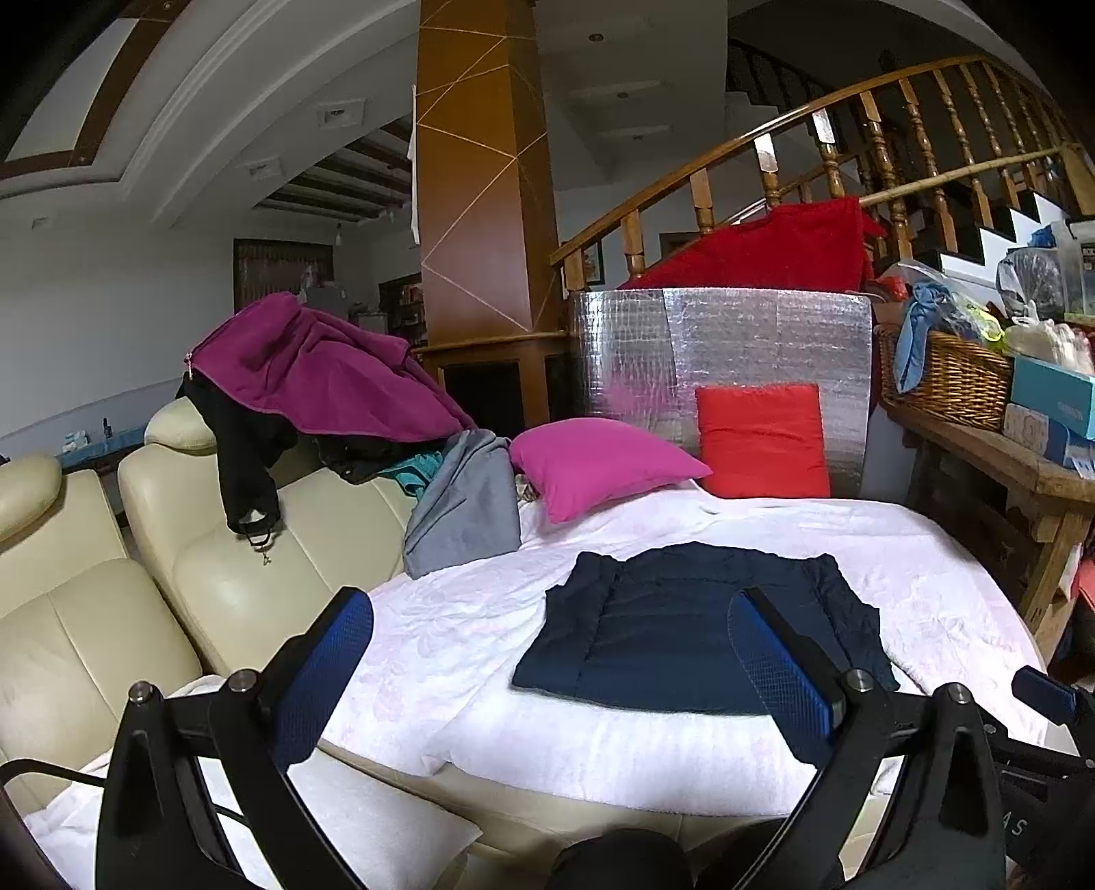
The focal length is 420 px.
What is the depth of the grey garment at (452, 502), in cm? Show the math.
True span ≈ 22.9 cm
Opposite edges: (414, 507), (515, 495)
Span in the image = sqrt((515 - 414)^2 + (507 - 495)^2) = 102 px
Depth = focal length * true span / span in the image = 420 * 22.9 / 102 = 94.3 cm
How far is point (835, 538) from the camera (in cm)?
74.2
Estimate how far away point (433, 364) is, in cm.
129.8
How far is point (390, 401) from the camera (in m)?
0.835
